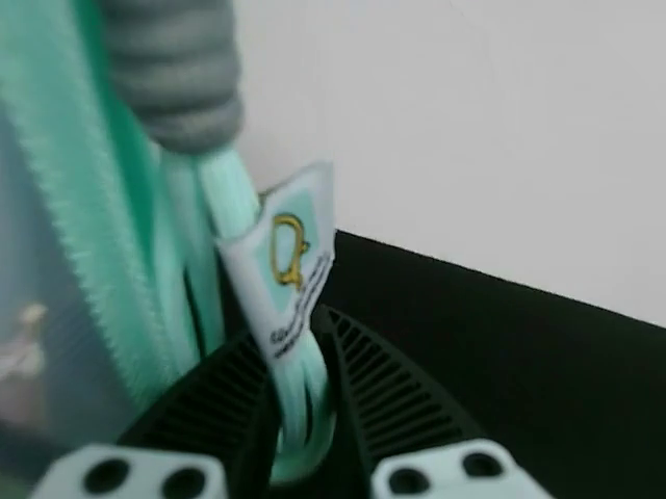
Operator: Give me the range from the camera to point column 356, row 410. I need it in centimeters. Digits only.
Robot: 9.3
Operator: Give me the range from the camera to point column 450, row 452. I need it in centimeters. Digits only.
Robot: 7.9
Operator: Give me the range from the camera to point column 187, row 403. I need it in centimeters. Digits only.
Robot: 9.1
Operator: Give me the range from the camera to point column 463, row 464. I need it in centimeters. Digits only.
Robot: 7.7
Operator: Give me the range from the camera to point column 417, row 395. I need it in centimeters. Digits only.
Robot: 9.6
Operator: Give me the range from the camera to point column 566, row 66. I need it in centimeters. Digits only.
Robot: 24.2
